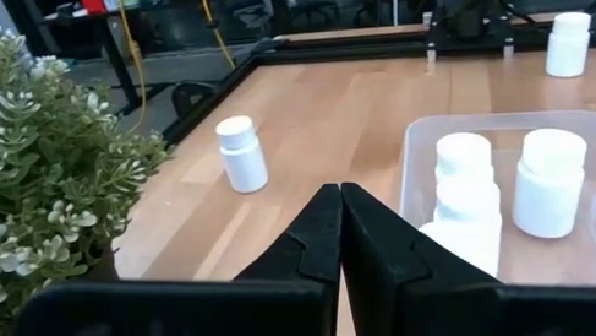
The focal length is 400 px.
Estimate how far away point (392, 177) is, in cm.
38.8
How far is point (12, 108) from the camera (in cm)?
18.0
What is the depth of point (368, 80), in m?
0.60
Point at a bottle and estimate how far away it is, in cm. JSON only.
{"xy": [239, 148], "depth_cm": 38.5}
